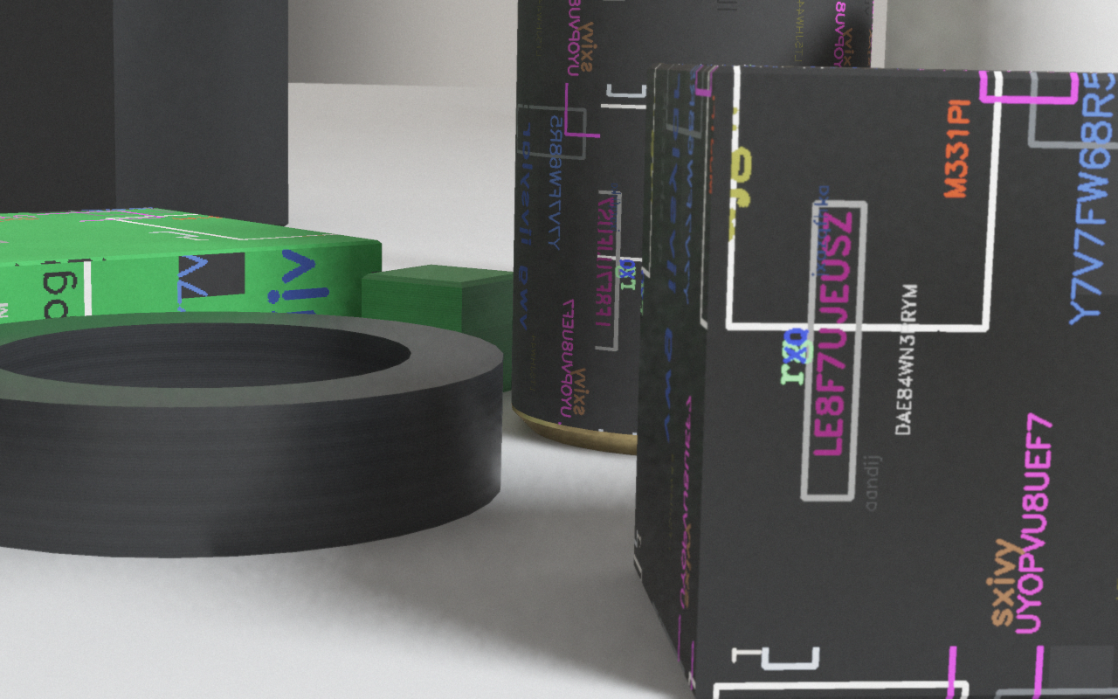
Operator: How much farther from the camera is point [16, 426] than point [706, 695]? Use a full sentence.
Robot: The distance from the camera to point [16, 426] exceeds that to point [706, 695] by 0.062 m.
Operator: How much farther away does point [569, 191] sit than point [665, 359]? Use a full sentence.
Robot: The difference in camera distance, point [569, 191] minus point [665, 359], is 0.114 m.
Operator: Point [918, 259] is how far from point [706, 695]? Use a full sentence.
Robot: The distance of point [706, 695] from point [918, 259] is about 0.059 m.
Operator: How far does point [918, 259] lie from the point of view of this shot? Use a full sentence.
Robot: The estimated depth of point [918, 259] from the camera is 0.227 m.
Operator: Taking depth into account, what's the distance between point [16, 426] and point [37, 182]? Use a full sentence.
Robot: A straight line from point [16, 426] to point [37, 182] would be 0.557 m long.
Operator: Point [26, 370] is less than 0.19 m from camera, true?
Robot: no
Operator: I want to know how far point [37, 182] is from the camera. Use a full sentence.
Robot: From where the picture was taken, point [37, 182] is about 0.827 m away.
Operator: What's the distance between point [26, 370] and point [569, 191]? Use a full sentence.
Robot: The 3D distance between point [26, 370] and point [569, 191] comes to 0.110 m.
